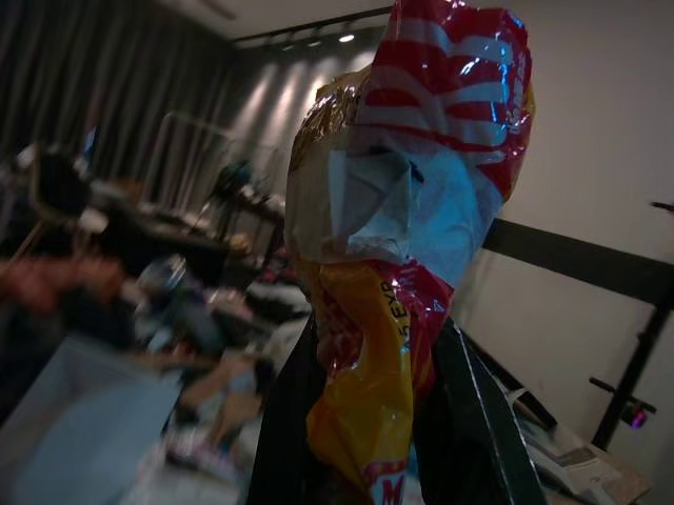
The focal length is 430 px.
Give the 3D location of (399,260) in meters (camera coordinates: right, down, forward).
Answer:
(0.009, 0.001, 0.063)

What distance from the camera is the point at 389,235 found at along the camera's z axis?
6.4 cm

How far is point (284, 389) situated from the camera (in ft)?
0.221

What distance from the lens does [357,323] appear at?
6.1 cm

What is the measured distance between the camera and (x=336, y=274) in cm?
6.4

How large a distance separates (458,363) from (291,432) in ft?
0.094

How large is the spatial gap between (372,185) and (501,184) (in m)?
0.024

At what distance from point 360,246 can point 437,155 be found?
0.020 meters

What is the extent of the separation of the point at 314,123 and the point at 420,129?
1.01 inches

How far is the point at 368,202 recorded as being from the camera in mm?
66

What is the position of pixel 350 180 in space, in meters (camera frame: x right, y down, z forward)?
(0.001, -0.011, 0.068)

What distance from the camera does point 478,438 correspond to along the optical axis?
62 millimetres

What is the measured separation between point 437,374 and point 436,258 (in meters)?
0.019

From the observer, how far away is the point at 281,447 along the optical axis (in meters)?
0.061

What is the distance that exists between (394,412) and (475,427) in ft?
0.044

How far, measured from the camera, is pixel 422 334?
0.210 feet

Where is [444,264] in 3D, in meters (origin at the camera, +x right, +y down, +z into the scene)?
(0.016, 0.002, 0.067)

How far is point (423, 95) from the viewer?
68mm
